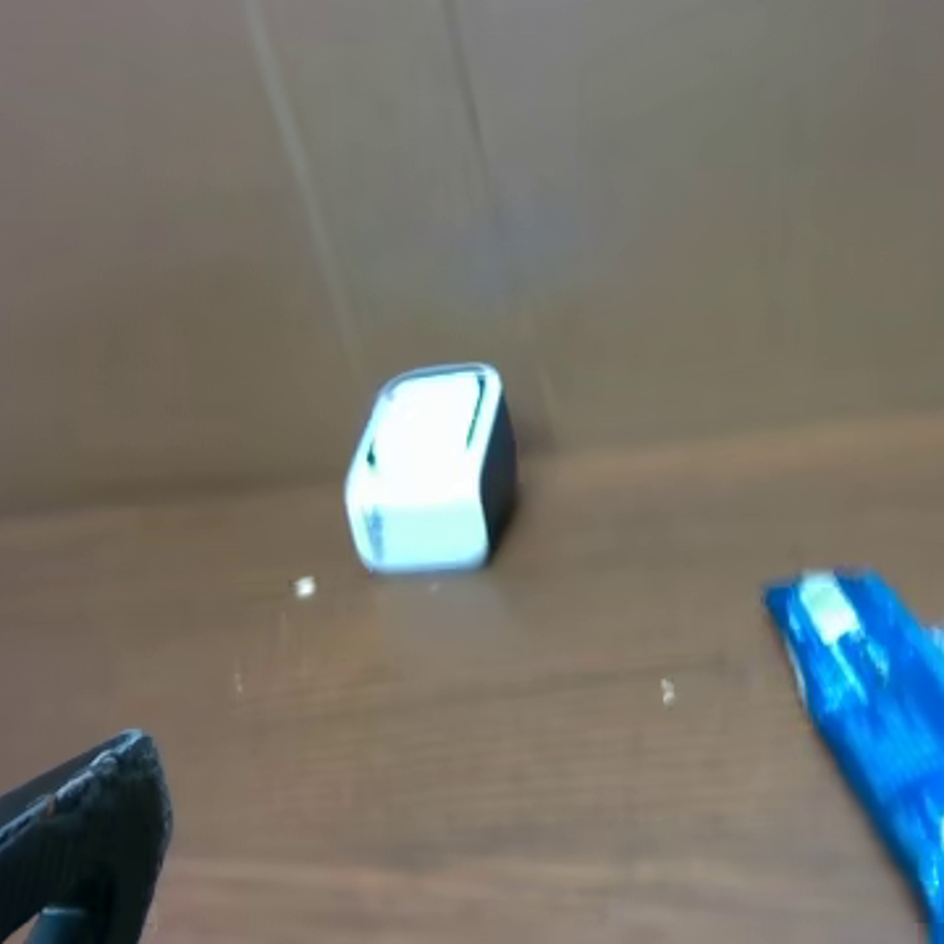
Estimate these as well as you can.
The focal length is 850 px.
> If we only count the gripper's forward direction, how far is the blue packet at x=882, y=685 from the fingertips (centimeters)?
18.9 cm.
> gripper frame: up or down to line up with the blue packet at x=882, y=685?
Down.
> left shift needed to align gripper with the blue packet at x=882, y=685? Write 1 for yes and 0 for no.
0
